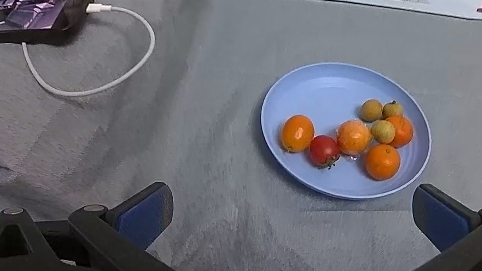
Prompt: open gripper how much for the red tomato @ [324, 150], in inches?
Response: 1.3 inches.

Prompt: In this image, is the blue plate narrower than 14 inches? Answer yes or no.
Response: Yes.

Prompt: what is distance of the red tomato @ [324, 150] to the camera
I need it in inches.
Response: 14.8 inches.

